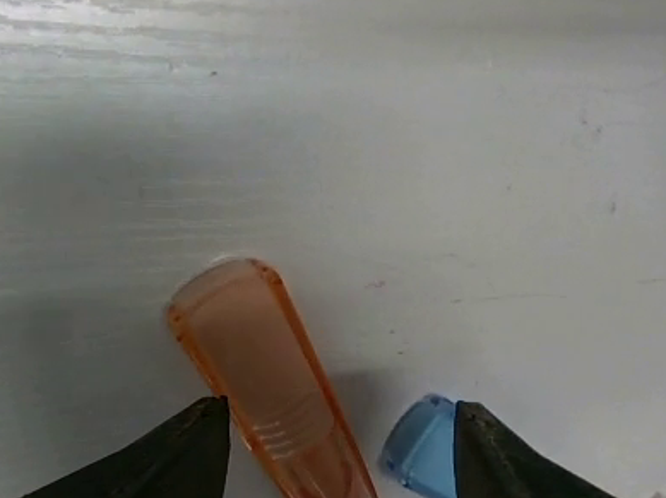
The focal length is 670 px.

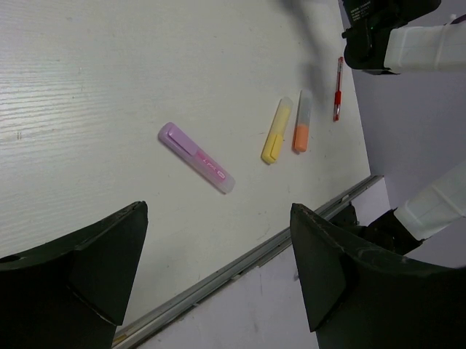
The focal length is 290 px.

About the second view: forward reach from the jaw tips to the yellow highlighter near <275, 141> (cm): 23.4
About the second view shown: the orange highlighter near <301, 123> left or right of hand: right
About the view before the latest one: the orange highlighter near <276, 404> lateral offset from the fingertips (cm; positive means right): -1.5
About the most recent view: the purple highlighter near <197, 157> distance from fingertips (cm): 19.2
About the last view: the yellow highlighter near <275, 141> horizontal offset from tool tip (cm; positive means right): +7.6
